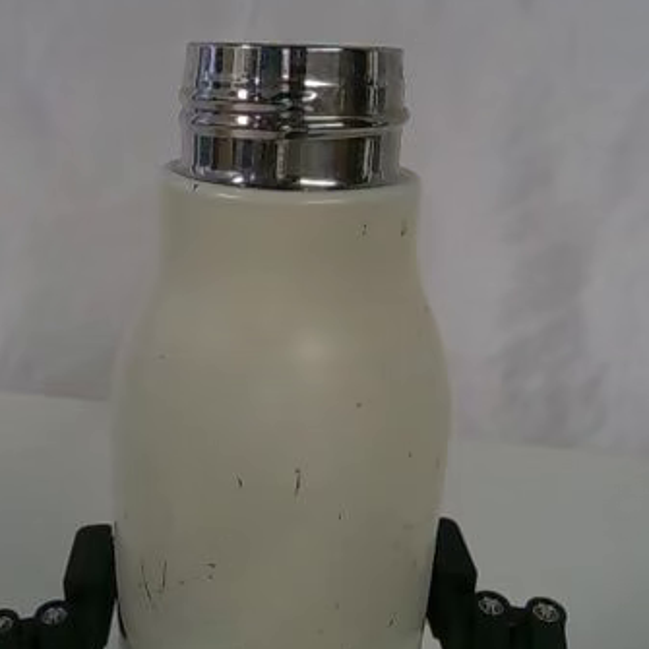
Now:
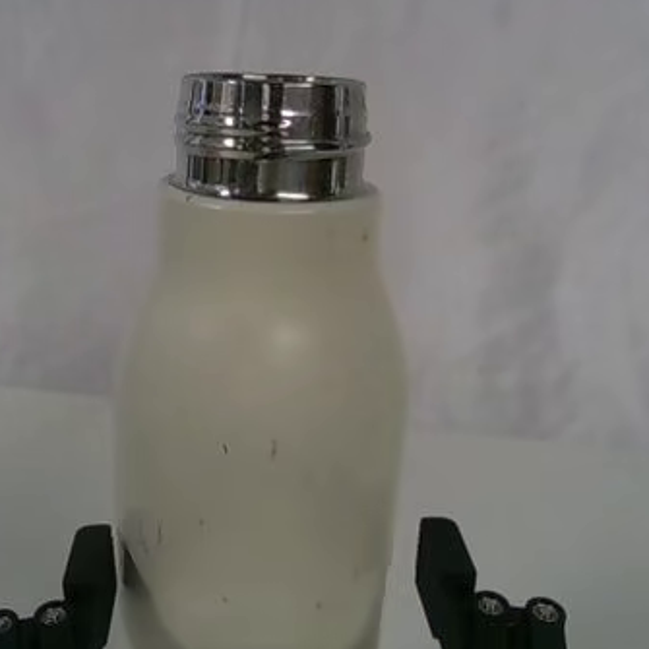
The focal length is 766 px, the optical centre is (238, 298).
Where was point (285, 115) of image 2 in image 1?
[309, 85]
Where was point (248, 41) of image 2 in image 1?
[258, 29]
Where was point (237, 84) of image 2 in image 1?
[252, 49]
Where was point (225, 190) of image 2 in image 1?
[239, 177]
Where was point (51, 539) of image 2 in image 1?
[53, 556]
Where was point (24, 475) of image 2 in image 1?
[26, 487]
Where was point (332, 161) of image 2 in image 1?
[364, 141]
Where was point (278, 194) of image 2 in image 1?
[300, 181]
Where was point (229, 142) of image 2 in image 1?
[243, 119]
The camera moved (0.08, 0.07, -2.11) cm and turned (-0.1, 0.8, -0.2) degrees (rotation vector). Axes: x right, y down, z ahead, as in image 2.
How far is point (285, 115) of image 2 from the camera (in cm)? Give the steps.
Same point in image 1: (309, 85)
Lens distortion: small
Corrected for the turn = (309, 85) rotated by (0.1, -0.8, 0.2) degrees = (299, 84)
Shift in y = 84 - 115 = -31 px
Pixels from centre = 84 - 298 = -214 px
Depth = (focal length * move down - pixels from centre * move ahead) / shift = (766 * 0.07 - (-214) * (-2.11)) / (-31) = (53.62 - 451.54) / (-31) = -397.92 / (-31) = 12.8 cm
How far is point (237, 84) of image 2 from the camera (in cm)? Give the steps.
Same point in image 1: (252, 49)
Lens distortion: small
Corrected for the turn = (252, 49) rotated by (0.1, -0.8, 0.2) degrees = (242, 48)
Shift in y = 48 - 84 = -36 px
Pixels from centre = 48 - 298 = -250 px
Depth = (focal length * move down - pixels from centre * move ahead) / shift = (766 * 0.07 - (-250) * (-2.11)) / (-36) = (53.62 - 527.5) / (-36) = -473.88 / (-36) = 13.2 cm
